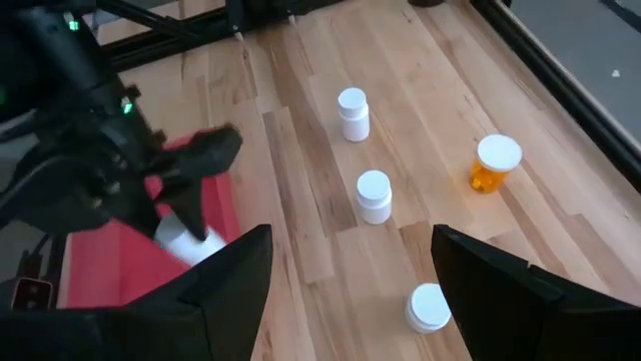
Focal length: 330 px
**Suppose this picture is shown in an ordinary, unmirrored preview. Does the bottle located at 353,99 appear on the right or left side of the white cap located at 499,151?
Options: right | left**
left

**If x were measured rightward from the left edge, which of the white cap located at 499,151 and the image centre would have the higher x, the centre or the object?
Options: the object | the centre**
the object

